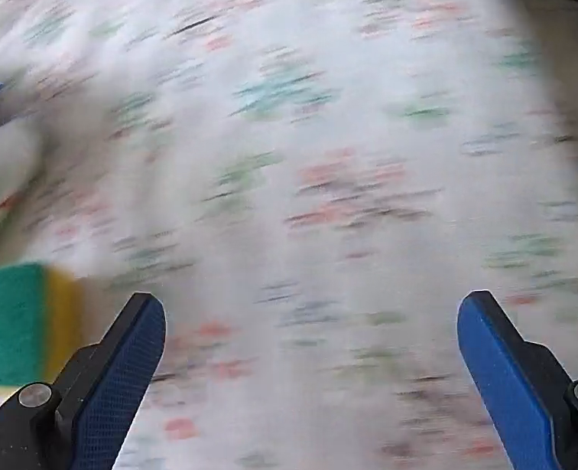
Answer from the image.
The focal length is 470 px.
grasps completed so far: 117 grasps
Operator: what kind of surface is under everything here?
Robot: a whitish cloth with a colourful floral-looking print
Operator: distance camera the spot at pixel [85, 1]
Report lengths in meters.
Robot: 0.300 m
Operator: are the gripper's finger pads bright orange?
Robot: no, they're blue
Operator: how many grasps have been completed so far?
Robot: 117 grasps
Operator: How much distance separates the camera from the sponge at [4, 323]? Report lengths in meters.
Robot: 0.186 m
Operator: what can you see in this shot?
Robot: a green and yellow sponge-like block, part of a pale object at the left edge, a patterned cloth and two gripper fingers.
